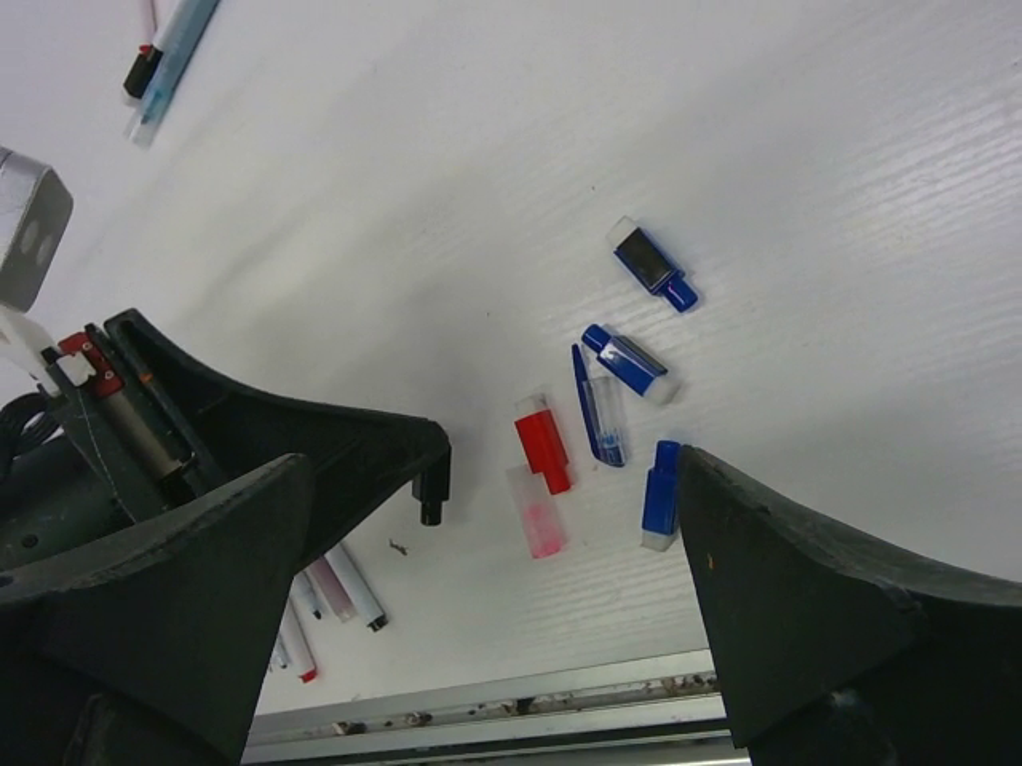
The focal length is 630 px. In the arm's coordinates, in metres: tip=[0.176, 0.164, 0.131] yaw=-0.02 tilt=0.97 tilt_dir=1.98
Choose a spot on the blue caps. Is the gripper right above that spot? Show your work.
Blue caps: at (660, 495)
Going straight down, the gripper lands at: (650, 429)
Offset right in the image ≈ 0.007 m
Offset up in the image ≈ -0.023 m
Image right, in the arm's axes = (cos(yaw), sin(yaw)) = (cos(-0.02), sin(-0.02)) = (1.000, -0.020)
Image up, in the arm's axes = (-sin(yaw), cos(yaw)) = (0.020, 1.000)
Move = offset right * image right + offset up * image up = 0.007 * (1.000, -0.020) + (-0.023) * (0.020, 1.000) = (0.007, -0.023) m
New position = tip + move = (0.176, 0.164) + (0.007, -0.023) = (0.183, 0.141) m
Length of the move = sqrt(0.007^2 + (-0.023)^2) = 0.024 m
Lined up (within 0.02 m)? 0.024 >= 0.02, so no
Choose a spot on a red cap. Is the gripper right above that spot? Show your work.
Red cap: at (540, 444)
Going straight down, the gripper lands at: (650, 429)
Offset right in the image ≈ -0.041 m
Offset up in the image ≈ -0.006 m
Image right, in the arm's axes = (cos(yaw), sin(yaw)) = (cos(-0.02), sin(-0.02)) = (1.000, -0.020)
Image up, in the arm's axes = (-sin(yaw), cos(yaw)) = (0.020, 1.000)
Move = offset right * image right + offset up * image up = -0.041 * (1.000, -0.020) + (-0.006) * (0.020, 1.000) = (-0.041, -0.005) m
New position = tip + move = (0.176, 0.164) + (-0.041, -0.005) = (0.135, 0.159) m
Length of the move = sqrt((-0.041)^2 + (-0.005)^2) = 0.041 m
Lined up (within 0.02 m)? 0.041 >= 0.02, so no
